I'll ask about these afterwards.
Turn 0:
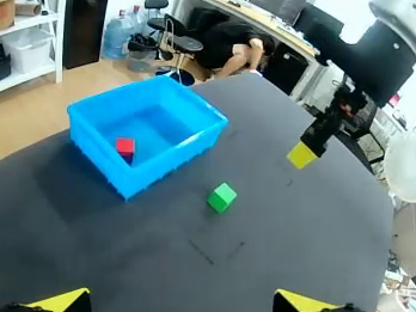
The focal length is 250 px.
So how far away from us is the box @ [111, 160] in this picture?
Estimated at 0.317 m.
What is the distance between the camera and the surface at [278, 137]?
Looks like 0.624 m.
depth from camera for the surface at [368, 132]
Roughly 1.767 m from the viewpoint.
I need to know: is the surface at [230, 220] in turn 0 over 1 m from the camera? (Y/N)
N
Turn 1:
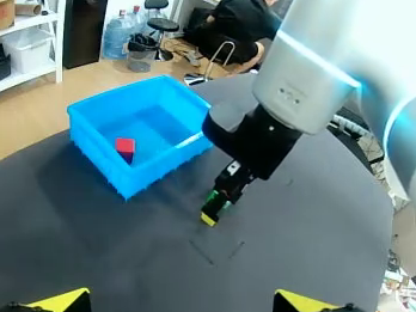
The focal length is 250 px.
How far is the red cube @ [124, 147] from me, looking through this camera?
About 0.371 m.
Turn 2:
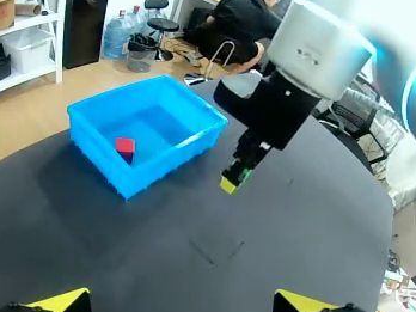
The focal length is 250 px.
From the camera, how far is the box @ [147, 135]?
It's 0.450 m away.
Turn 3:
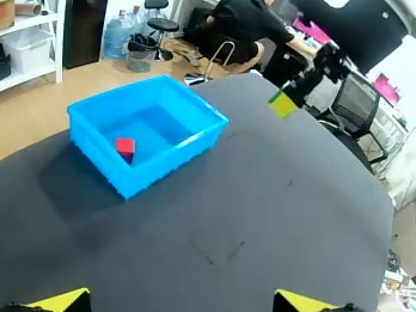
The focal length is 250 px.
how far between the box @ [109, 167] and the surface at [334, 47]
I get 0.314 m.
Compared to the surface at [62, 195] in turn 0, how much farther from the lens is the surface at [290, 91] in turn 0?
That's about 2.306 m.
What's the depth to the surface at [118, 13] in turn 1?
1.871 m or so.
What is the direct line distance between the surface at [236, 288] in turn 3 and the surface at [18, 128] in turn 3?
I'd say 1.523 m.
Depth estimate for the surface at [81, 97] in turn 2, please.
Estimated at 1.566 m.
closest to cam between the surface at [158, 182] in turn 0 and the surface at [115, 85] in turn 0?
Should be the surface at [158, 182] in turn 0.
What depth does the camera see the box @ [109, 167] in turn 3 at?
I'd say 0.333 m.
